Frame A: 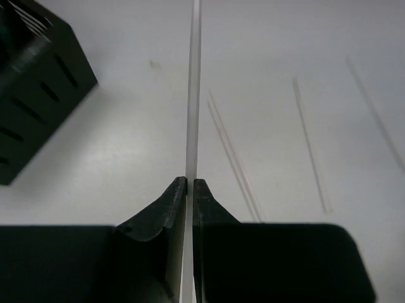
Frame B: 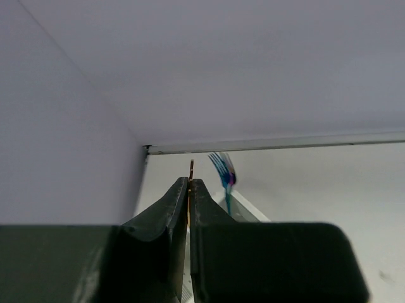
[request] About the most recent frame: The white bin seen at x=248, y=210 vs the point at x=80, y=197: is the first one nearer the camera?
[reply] Yes
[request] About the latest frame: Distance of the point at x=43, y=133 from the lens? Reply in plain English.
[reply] The camera sees the point at x=43, y=133 at a depth of 394 mm.
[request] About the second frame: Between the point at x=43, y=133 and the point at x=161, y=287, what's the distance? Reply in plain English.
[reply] The direct distance between the point at x=43, y=133 and the point at x=161, y=287 works out to 417 mm.
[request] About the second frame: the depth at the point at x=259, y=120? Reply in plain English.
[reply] The estimated depth of the point at x=259, y=120 from the camera is 551 mm.
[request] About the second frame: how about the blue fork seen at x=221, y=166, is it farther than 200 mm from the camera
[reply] Yes
